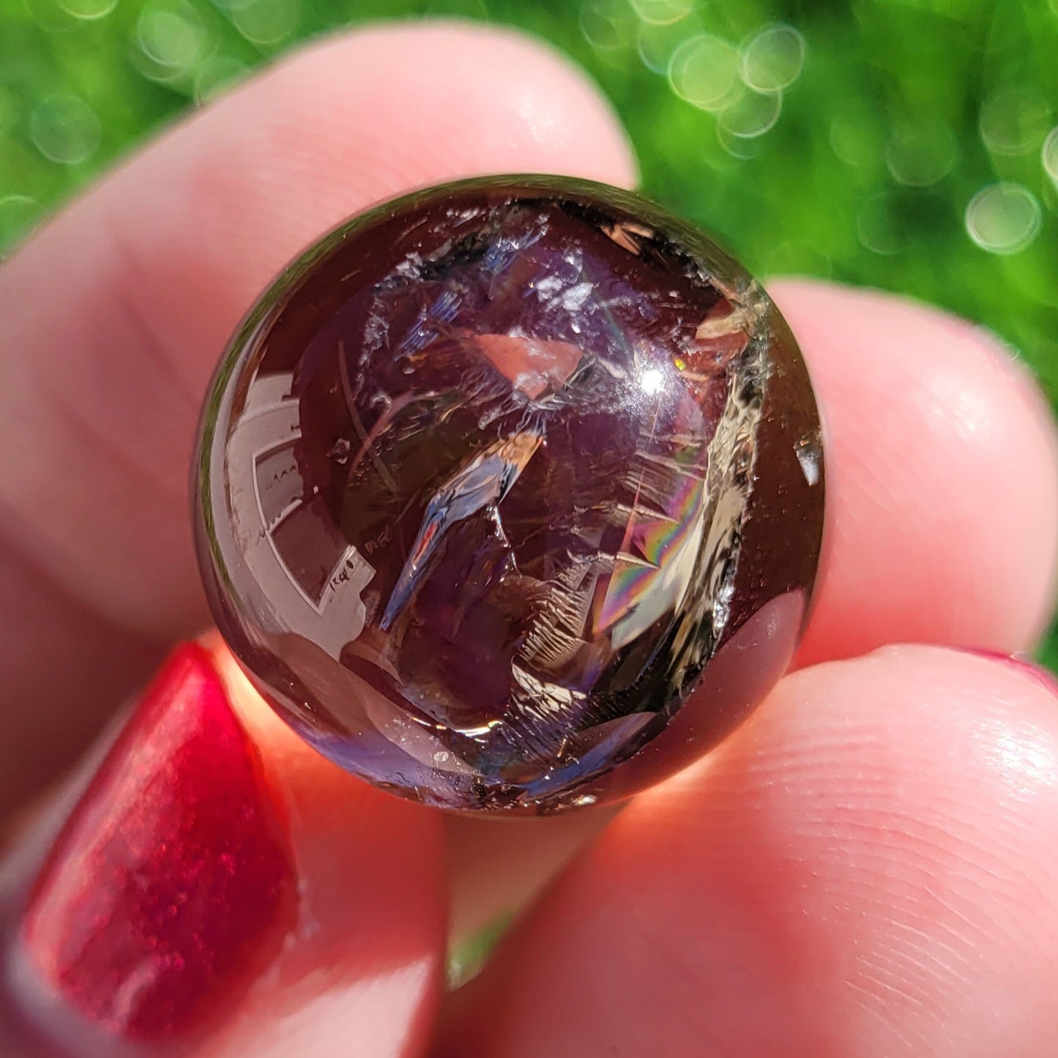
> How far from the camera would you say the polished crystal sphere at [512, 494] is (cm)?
6.6
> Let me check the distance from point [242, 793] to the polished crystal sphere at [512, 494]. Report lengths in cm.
2.4
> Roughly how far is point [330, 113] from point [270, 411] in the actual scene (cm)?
3.4
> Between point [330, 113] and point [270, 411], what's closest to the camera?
point [270, 411]
